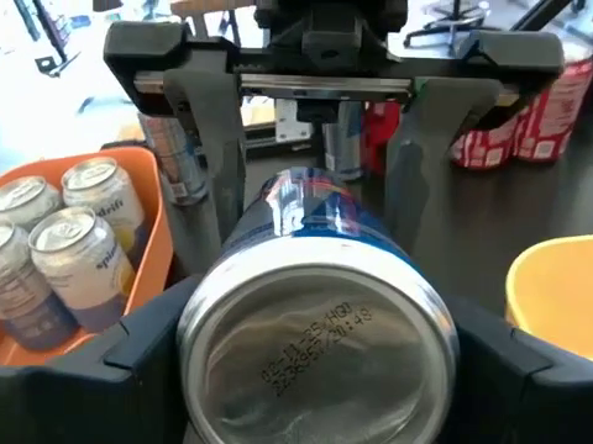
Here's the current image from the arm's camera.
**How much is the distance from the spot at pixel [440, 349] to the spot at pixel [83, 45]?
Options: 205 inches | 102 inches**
205 inches

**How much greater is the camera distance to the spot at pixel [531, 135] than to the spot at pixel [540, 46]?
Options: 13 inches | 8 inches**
13 inches

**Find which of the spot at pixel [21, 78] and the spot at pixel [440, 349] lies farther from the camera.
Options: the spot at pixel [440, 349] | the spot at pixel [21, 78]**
the spot at pixel [21, 78]

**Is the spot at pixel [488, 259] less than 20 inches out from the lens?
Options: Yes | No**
Yes

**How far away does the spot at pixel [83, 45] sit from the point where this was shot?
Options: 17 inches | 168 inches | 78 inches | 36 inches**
168 inches

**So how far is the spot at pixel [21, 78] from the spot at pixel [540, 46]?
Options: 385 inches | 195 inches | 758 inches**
195 inches

